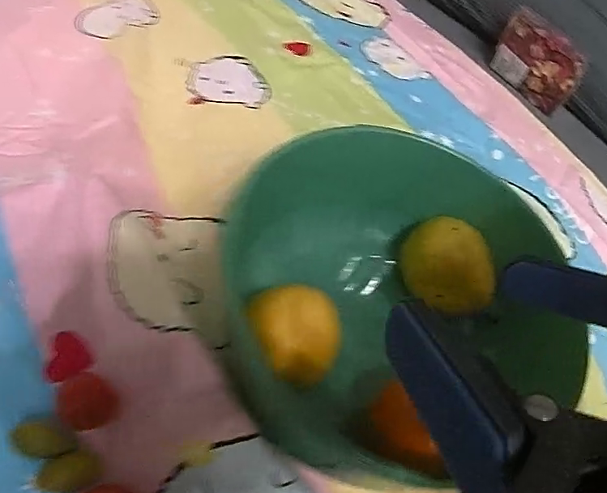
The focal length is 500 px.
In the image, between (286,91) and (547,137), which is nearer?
(286,91)

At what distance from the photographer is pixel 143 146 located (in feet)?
1.051

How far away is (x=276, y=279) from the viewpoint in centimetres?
28.7

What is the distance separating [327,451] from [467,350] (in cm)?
10.1

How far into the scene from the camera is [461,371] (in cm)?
9.1

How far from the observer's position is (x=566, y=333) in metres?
0.250

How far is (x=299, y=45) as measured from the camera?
472mm

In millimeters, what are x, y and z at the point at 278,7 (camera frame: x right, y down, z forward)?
(-20, -268, 518)

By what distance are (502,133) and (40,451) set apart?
512mm

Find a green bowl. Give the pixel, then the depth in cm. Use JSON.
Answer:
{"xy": [346, 150], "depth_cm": 28.7}

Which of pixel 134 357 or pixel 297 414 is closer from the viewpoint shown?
pixel 297 414

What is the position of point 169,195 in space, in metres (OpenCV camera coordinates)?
(-0.085, -0.032, 0.307)

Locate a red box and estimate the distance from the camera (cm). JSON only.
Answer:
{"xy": [540, 73], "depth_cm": 58.8}

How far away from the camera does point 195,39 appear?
1.379 feet

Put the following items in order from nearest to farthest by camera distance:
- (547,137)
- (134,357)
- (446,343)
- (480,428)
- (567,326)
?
(480,428) → (446,343) → (134,357) → (567,326) → (547,137)

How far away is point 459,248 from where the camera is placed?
0.949 ft

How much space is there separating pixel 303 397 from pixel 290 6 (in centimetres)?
45.5

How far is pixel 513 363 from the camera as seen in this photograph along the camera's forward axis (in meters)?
0.279
